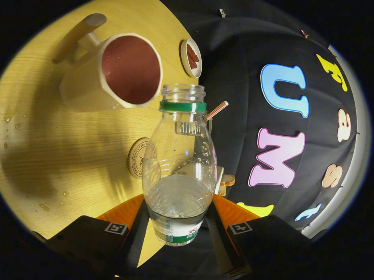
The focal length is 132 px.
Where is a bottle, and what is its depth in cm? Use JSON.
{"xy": [179, 171], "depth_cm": 9.1}
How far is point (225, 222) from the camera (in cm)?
7.7
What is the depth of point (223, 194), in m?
0.367
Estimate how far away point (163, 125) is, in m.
0.094
